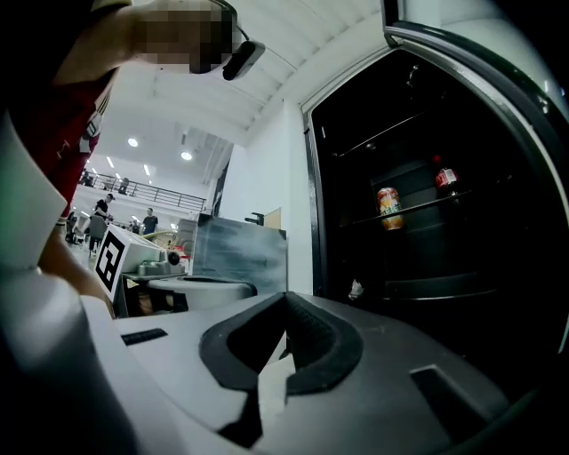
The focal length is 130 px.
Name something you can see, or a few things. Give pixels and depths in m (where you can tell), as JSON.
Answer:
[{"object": "can", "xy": [388, 206], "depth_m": 0.319}, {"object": "small bottle", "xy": [446, 179]}]

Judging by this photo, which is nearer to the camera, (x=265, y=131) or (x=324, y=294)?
(x=324, y=294)

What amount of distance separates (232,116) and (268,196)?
196.2cm

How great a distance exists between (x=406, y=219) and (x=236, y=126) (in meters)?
2.850

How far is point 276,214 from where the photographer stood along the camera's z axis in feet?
3.427

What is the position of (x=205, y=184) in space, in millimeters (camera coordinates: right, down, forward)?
(-4259, -2234, 6241)

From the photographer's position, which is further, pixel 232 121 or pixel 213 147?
pixel 213 147

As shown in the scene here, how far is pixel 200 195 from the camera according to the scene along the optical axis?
20.353 ft

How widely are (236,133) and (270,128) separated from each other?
1.025 metres

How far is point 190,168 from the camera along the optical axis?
208.77 inches

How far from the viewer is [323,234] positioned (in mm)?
236

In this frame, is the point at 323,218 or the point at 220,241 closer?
the point at 323,218

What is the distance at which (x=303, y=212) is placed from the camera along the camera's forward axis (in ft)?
3.333

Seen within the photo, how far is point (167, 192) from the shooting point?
526.3cm

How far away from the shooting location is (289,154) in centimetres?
107.6

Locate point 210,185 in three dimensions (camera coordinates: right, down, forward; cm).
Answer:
(-372.9, -202.6, 584.9)

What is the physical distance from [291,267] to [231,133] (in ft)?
8.299

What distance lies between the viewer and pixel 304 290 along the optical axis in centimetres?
86.5
